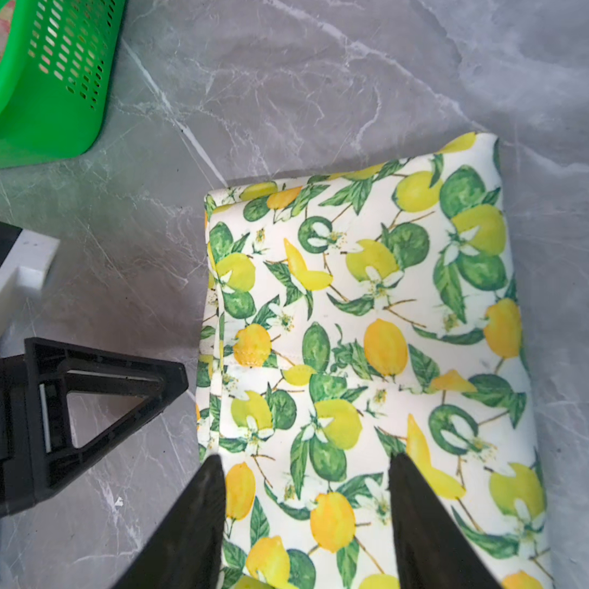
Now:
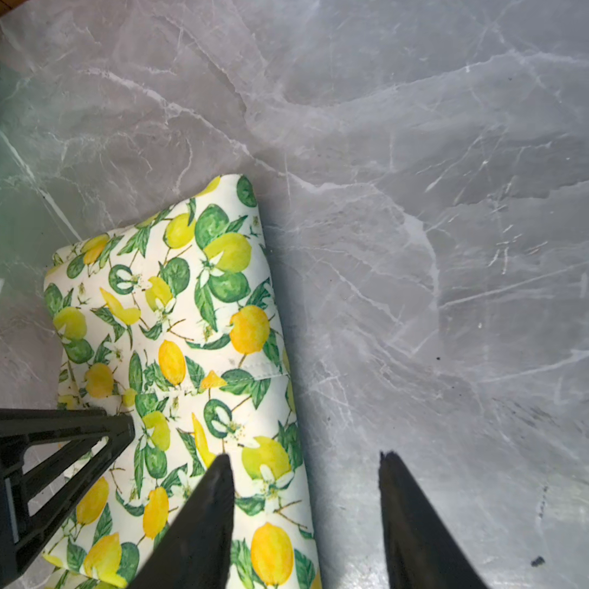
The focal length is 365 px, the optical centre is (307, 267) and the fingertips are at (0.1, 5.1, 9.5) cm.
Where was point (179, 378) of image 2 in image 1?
[395, 368]
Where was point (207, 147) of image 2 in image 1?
[402, 99]
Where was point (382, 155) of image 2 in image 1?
out of view
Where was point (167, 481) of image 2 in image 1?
[348, 488]
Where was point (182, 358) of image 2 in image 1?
[404, 346]
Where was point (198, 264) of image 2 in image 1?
[442, 236]
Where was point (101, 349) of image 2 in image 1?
[264, 310]
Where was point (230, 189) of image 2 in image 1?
[487, 152]
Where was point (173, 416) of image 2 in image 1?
[372, 411]
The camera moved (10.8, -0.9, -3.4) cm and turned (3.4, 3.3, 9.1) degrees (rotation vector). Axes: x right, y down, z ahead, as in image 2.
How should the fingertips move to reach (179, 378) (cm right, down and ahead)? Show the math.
Same point in image 1: (395, 368)
Lens distortion: small
Corrected for the turn = (395, 368) rotated by (-3.4, -3.3, -9.1) degrees = (391, 376)
Shift in x = 391 - 179 = 212 px
Pixels from centre = 391 - 307 = 84 px
Depth = (focal length * move right - pixels from centre * move ahead) / shift = (365 * 10.8 - 84 * (-3.4)) / 212 = (3942 - (-285.6)) / 212 = 4227.6 / 212 = 19.9 cm
Right of the camera: about -7.0 cm
Down from the camera: about 5.7 cm
Offset = (right, down, depth) - fingertips = (-7.0, 5.7, 19.9) - (0.1, 5.1, 9.5) = (-7.1, 0.6, 10.4) cm
Would closing now pinch that exact spot? no
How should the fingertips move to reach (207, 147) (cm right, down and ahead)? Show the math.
Same point in image 1: (402, 99)
Lens distortion: small
Corrected for the turn = (402, 99) rotated by (-3.4, -3.3, -9.1) degrees = (353, 115)
Shift in x = 353 - 207 = 146 px
Pixels from centre = 353 - 307 = 46 px
Depth = (focal length * move right - pixels from centre * move ahead) / shift = (365 * 10.8 - 46 * (-3.4)) / 146 = (3942 - (-156.4)) / 146 = 4098.4 / 146 = 28.1 cm
Right of the camera: about -7.6 cm
Down from the camera: about -8.6 cm
Offset = (right, down, depth) - fingertips = (-7.6, -8.6, 28.1) - (0.1, 5.1, 9.5) = (-7.7, -13.7, 18.6) cm
Would closing now pinch that exact spot? no
